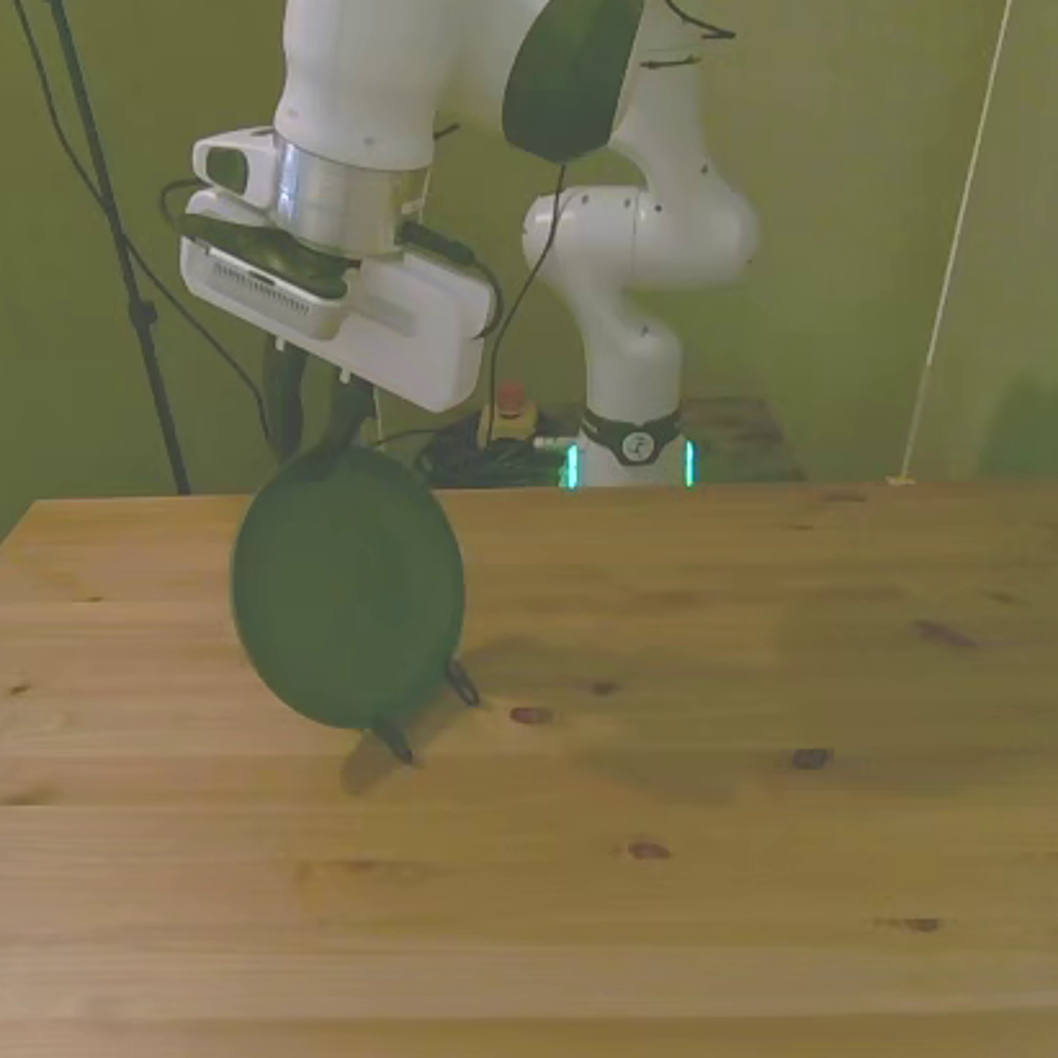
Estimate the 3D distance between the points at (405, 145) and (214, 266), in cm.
15.8
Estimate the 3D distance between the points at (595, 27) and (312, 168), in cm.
16.6
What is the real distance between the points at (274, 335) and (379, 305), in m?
0.09
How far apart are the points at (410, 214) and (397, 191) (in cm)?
2.0
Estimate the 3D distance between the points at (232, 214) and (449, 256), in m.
0.14
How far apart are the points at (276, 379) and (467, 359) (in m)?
0.14
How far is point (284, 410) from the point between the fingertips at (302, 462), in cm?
4.0
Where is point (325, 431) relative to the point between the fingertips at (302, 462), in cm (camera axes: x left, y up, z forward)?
-2.2, 1.6, -3.8
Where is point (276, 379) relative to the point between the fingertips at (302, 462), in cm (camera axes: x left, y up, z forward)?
0.9, 4.9, -3.9
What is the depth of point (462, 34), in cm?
53.5
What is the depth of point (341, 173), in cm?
51.2
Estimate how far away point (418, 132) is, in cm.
51.9
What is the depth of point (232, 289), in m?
0.61
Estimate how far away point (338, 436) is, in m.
0.64
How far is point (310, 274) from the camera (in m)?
0.58
